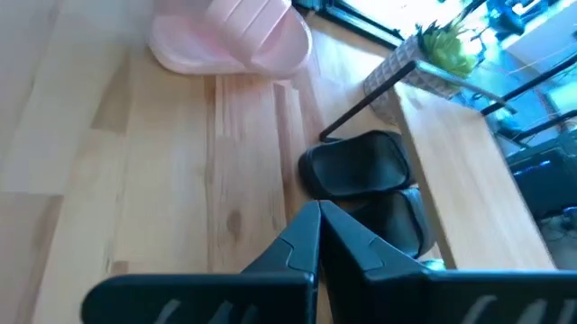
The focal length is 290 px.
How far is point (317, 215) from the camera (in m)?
0.089
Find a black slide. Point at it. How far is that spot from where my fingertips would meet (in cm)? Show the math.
Where the fingertips would meet: pixel (321, 212), depth ≈ 10.9 cm
Black slide: pixel (353, 167), depth ≈ 42.9 cm
Forward = object depth - fingertip depth = 42.9 - 10.9 = 32.0 cm
Right of the fingertips ≈ 7.8 cm
Down from the fingertips ≈ -1.1 cm
Total distance = sqrt(forward^2 + right^2 + down^2) = sqrt(32.0^2 + 7.8^2 + (-1.1)^2) = 33.0 cm
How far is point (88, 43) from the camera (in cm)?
32.7
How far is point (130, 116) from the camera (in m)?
0.315
